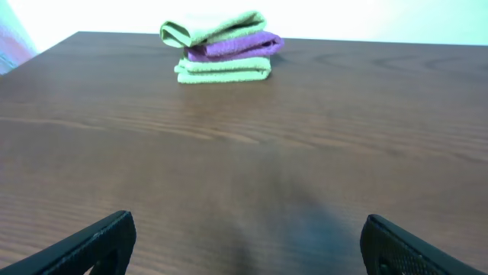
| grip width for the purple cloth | 3 cm |
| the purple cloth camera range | 41 cm |
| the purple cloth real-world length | 16 cm |
